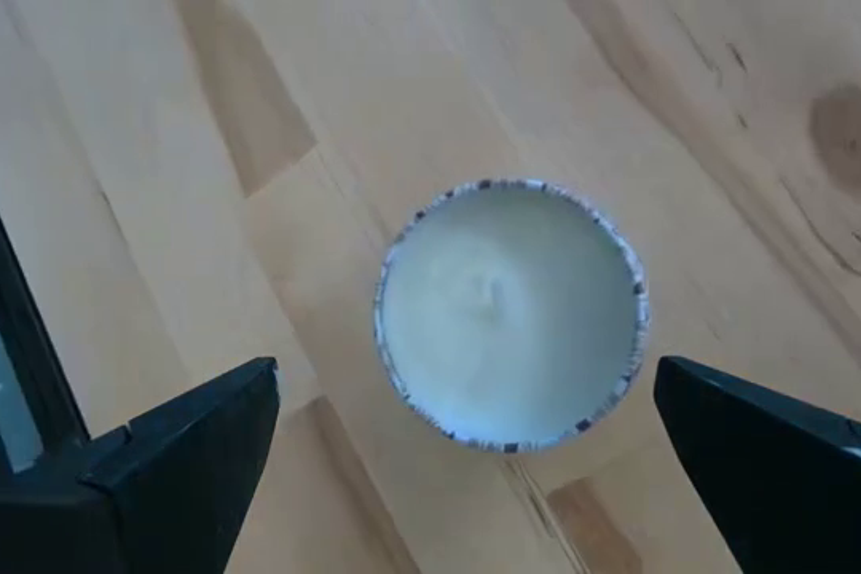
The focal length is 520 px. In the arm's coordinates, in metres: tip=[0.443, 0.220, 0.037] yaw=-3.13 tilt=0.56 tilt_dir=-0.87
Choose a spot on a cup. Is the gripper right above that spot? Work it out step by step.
Cup: pixel (512, 303)
Where the gripper would land: (490, 371)
Offset right in the picture: about 0.005 m
Offset up in the picture: about 0.016 m
Picture right, in the arm's axes = (cos(yaw), sin(yaw)) = (cos(-3.13), sin(-3.13)) = (-1.000, -0.012)
Picture up, in the arm's axes = (-sin(yaw), cos(yaw)) = (0.012, -1.000)
Move = offset right * picture right + offset up * picture up = 0.005 * (-1.000, -0.012) + 0.016 * (0.012, -1.000) = (-0.005, -0.016) m
Goal = tip + move = (0.443, 0.220) + (-0.005, -0.016) = (0.438, 0.204) m
Distance to move = sqrt((-0.005)^2 + (-0.016)^2) = 0.017 m
Lined up (within 0.02 m)? 0.017 < 0.02, so yes
